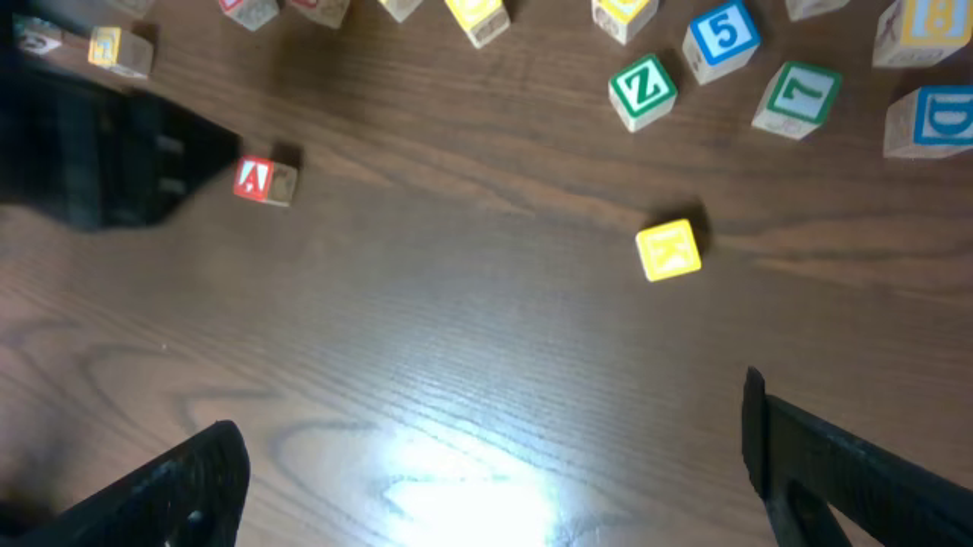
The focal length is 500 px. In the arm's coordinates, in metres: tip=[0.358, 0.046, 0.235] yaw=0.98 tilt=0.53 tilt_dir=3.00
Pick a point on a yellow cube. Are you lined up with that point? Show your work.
Yellow cube: pixel (666, 242)
Spot straight below the gripper: (573, 338)
Offset right in the picture ~ 0.056 m
Offset up in the picture ~ 0.060 m
Picture right, in the arm's axes = (cos(yaw), sin(yaw)) = (cos(0.98), sin(0.98)) = (0.557, 0.830)
Picture up, in the arm's axes = (-sin(yaw), cos(yaw)) = (-0.830, 0.557)
Move = offset right * picture right + offset up * picture up = 0.056 * (0.557, 0.830) + 0.060 * (-0.830, 0.557) = (-0.019, 0.080) m
New position = tip + move = (0.358, 0.046) + (-0.019, 0.080) = (0.339, 0.126) m
Length of the move = sqrt((-0.019)**2 + 0.080**2) = 0.082 m
Lined up (within 0.02 m)? 0.082 >= 0.02, so no
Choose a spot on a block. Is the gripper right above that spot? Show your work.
Block: pixel (801, 90)
Spot straight below the gripper: (573, 338)
Offset right in the picture ~ 0.127 m
Offset up in the picture ~ 0.143 m
Picture right, in the arm's axes = (cos(yaw), sin(yaw)) = (cos(0.98), sin(0.98)) = (0.557, 0.830)
Picture up, in the arm's axes = (-sin(yaw), cos(yaw)) = (-0.830, 0.557)
Move = offset right * picture right + offset up * picture up = 0.127 * (0.557, 0.830) + 0.143 * (-0.830, 0.557) = (-0.048, 0.185) m
New position = tip + move = (0.358, 0.046) + (-0.048, 0.185) = (0.310, 0.231) m
Length of the move = sqrt((-0.048)**2 + 0.185**2) = 0.191 m
Lined up (within 0.02 m)? 0.191 >= 0.02, so no
